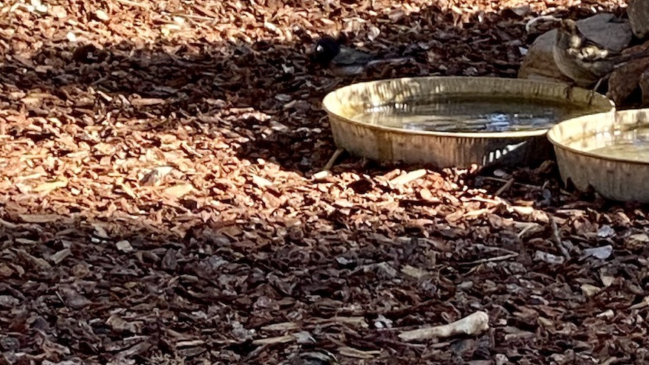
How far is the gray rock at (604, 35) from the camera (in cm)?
985.9
